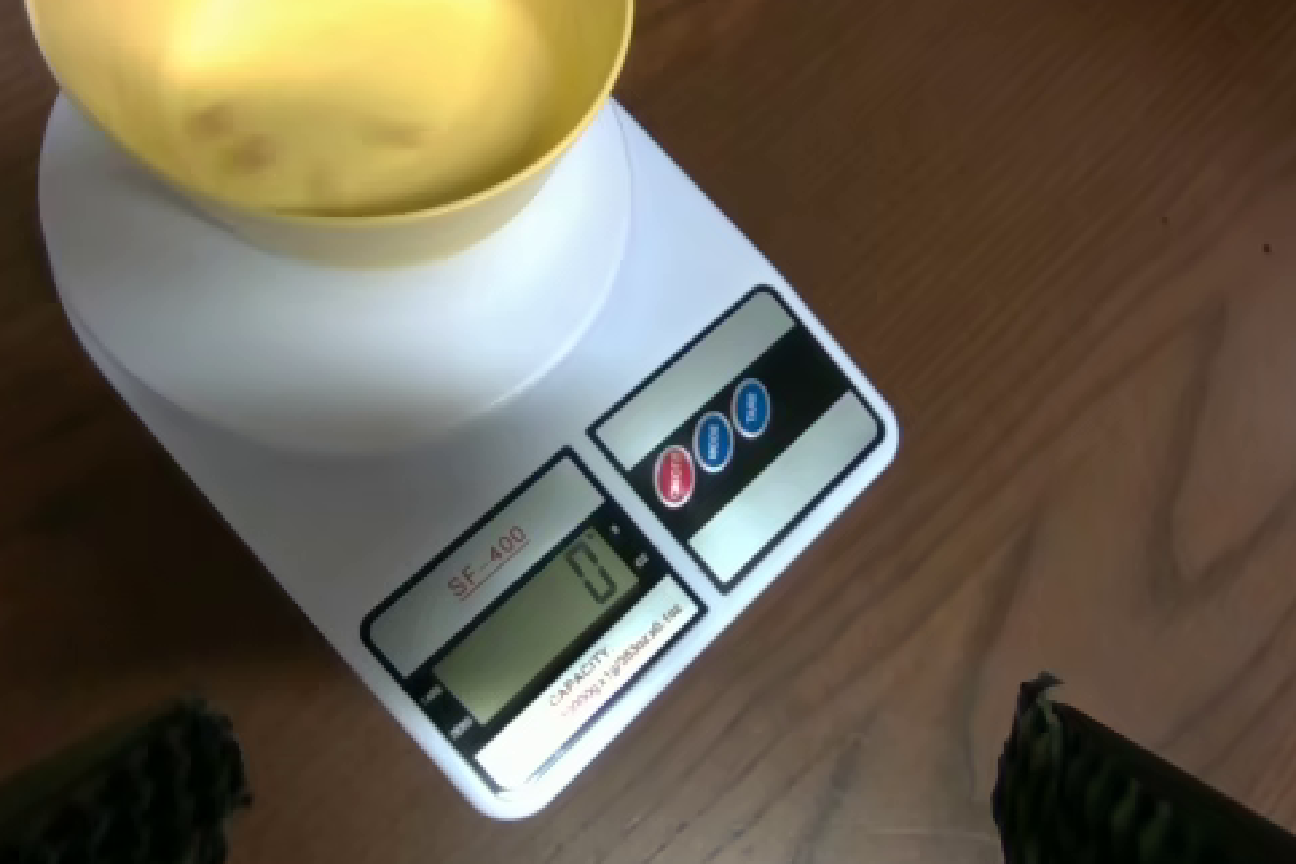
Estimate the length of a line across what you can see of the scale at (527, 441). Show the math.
Actual size: about 15.0 cm
Edges: (227, 519), (654, 143)
Size in pixels = sqrt((654 - 227)^2 + (519 - 143)^2) = 569 px
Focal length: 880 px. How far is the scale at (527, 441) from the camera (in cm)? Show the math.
Distance = focal length * actual size / size in pixels = 880 * 15.0 / 569 = 23.2 cm
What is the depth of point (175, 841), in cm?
9.2
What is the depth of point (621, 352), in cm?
22.8
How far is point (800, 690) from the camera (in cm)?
23.4
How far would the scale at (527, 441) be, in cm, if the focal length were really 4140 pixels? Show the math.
Distance = focal length * actual size / size in pixels = 4140 * 15.0 / 569 = 109.1 cm
